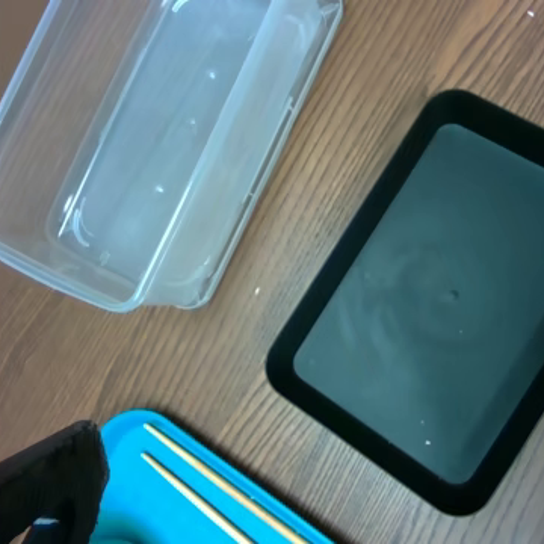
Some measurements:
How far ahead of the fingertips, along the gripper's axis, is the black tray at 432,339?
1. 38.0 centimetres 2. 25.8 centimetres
2
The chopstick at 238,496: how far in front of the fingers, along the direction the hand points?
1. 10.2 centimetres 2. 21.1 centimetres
2
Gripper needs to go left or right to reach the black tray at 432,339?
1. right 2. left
1
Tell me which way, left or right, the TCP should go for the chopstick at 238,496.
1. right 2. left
2
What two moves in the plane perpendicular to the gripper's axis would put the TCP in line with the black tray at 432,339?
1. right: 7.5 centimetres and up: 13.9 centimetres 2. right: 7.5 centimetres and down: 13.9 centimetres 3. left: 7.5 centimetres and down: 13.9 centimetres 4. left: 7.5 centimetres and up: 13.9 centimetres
2
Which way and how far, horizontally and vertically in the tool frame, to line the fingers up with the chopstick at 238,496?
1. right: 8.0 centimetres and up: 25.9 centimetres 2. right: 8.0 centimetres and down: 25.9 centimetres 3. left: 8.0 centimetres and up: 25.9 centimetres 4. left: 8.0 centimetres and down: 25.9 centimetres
4
